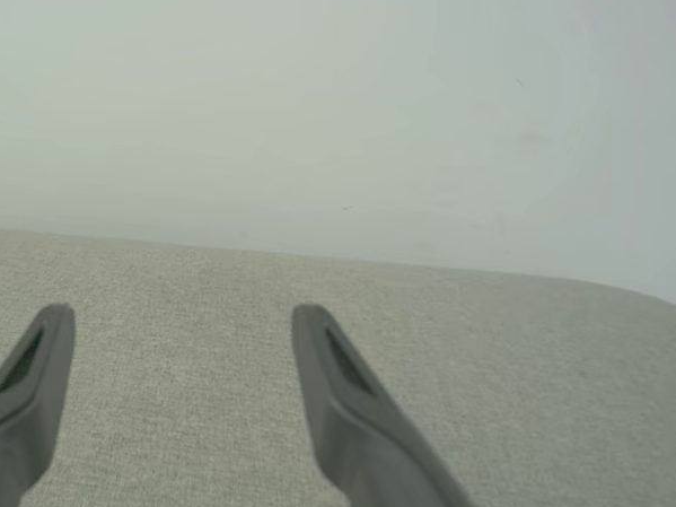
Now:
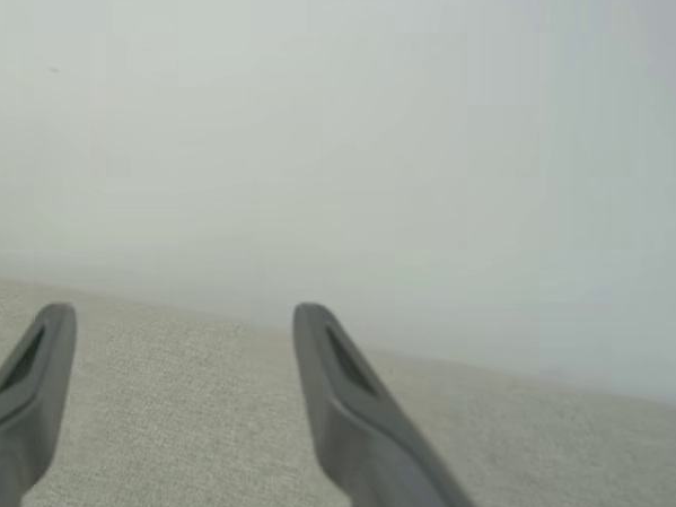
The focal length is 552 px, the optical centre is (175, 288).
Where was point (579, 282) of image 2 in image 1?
[371, 184]
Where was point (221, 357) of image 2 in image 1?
[65, 259]
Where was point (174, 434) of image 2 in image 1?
[18, 314]
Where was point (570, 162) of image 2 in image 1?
[352, 80]
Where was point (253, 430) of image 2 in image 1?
[87, 305]
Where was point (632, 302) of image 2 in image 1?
[413, 196]
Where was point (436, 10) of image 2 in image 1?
out of view
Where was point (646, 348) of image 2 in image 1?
[428, 235]
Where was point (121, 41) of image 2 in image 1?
out of view
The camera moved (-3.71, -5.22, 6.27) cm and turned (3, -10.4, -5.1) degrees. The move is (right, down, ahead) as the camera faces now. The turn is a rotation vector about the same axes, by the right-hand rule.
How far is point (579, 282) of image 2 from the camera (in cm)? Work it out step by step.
Match in image 1: (371, 184)
Lens distortion: too large to triangulate
Depth by eye ≈ 47.3 cm
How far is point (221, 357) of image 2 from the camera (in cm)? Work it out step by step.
Match in image 1: (65, 259)
Lens distortion: small
With the camera's turn undone = (65, 259) rotated by (-3, 10.4, 5.1) degrees = (168, 283)
Parallax in y = 283 - 357 = -74 px
Pixels from centre = 283 - 288 = -5 px
Depth = (focal length × move down - pixels from centre × move ahead) / parallax = (552 × (-5.22) - (-5) × 6.27) / (-74) = (-2881.44 - (-31.35)) / (-74) = -2850.09 / (-74) = 38.5 cm
